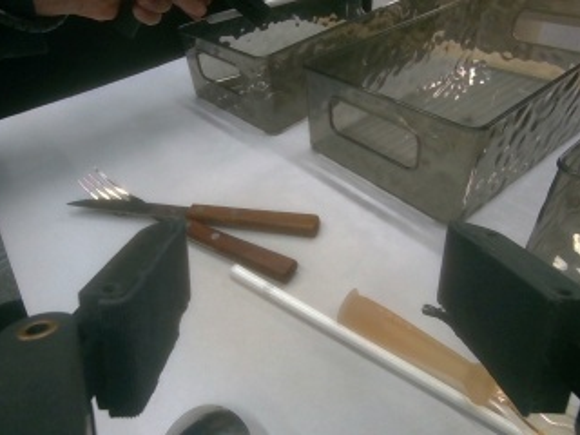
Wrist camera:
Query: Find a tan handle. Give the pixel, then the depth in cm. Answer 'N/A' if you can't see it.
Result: <412, 345>, 20 centimeters
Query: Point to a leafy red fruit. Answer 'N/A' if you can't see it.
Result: N/A
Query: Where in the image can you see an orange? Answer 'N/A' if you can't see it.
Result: N/A
